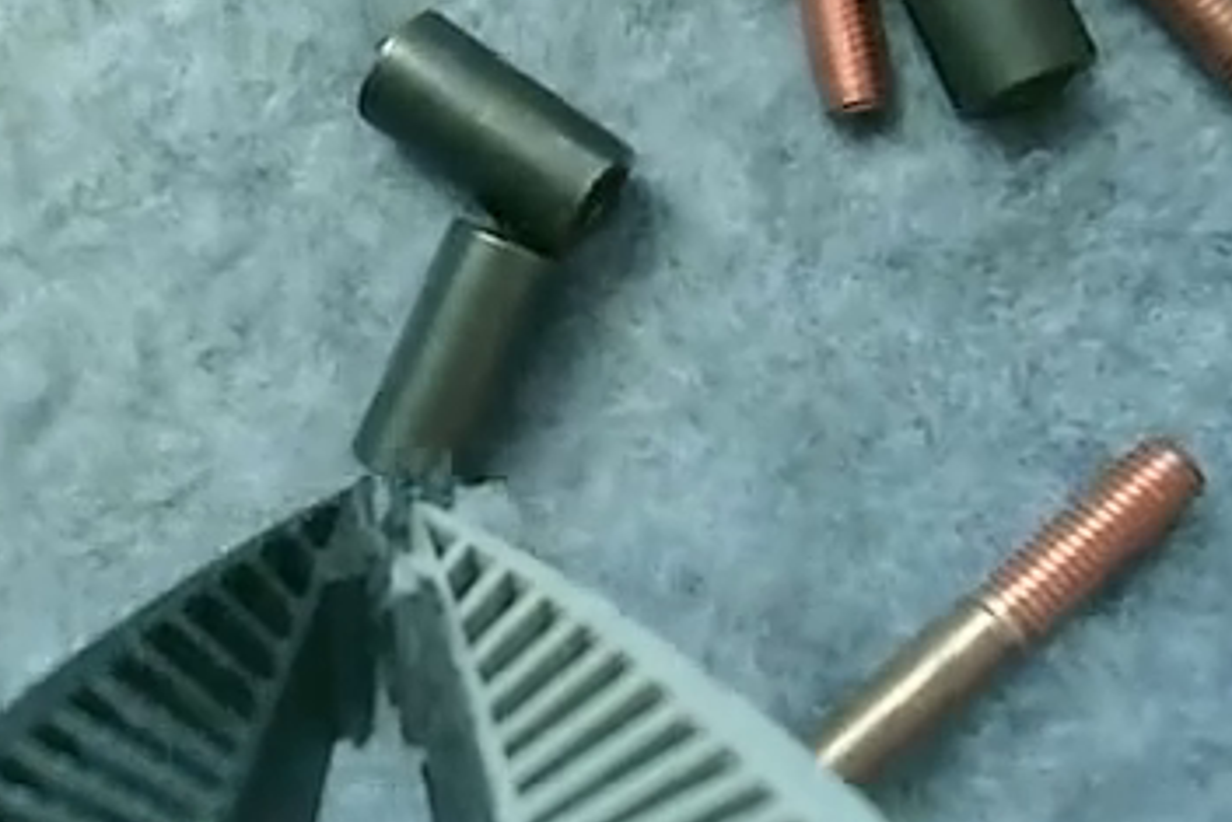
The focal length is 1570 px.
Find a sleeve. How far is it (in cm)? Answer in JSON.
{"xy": [474, 348], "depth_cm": 20.1}
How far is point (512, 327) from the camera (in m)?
0.201
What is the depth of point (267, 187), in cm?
22.6
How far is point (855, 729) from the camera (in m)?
0.191
